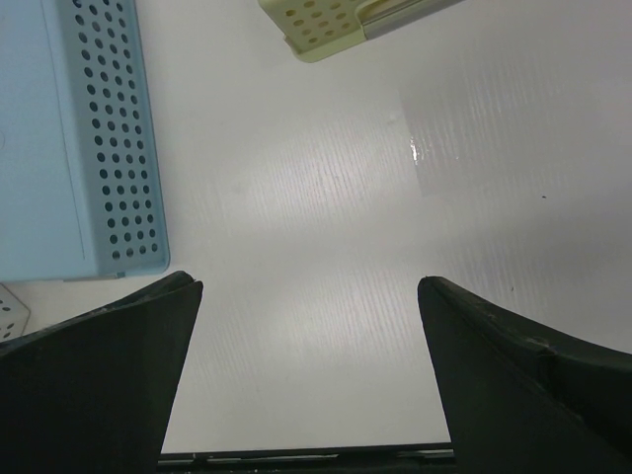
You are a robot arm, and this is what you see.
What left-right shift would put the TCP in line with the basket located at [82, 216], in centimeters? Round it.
20 cm to the left

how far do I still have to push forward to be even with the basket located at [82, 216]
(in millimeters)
141 mm

